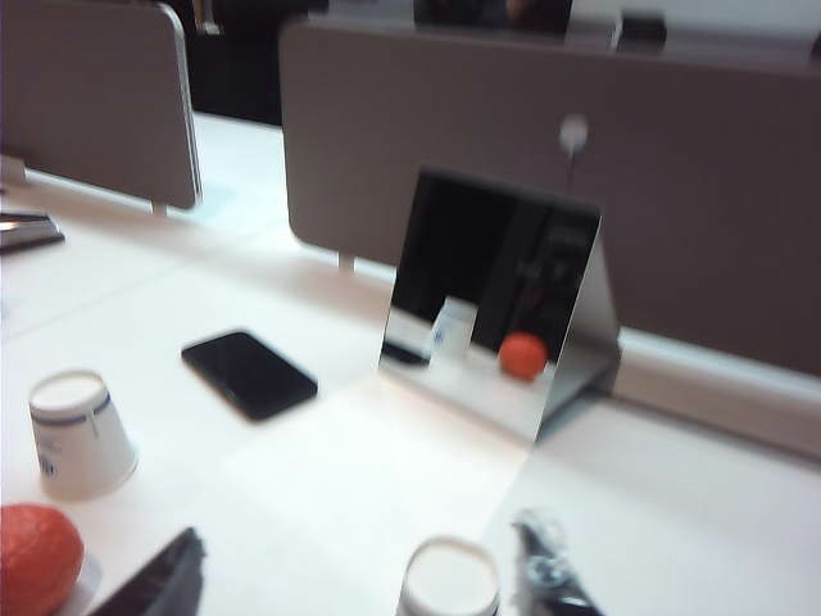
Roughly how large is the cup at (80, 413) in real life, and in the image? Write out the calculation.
True size ≈ 10.1 cm
Edges: (73, 369), (93, 495)
Size in pixels = sqrt((93 - 73)^2 + (495 - 369)^2) = 128 px
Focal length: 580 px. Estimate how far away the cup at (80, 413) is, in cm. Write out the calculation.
Depth = focal length * true size / size in pixels = 580 * 10.1 / 128 = 45.8 cm
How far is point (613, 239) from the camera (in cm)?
67.4
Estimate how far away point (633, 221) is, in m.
0.655
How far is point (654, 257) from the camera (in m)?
0.661
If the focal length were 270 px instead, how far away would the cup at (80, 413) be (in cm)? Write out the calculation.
Depth = focal length * true size / size in pixels = 270 * 10.1 / 128 = 21.3 cm
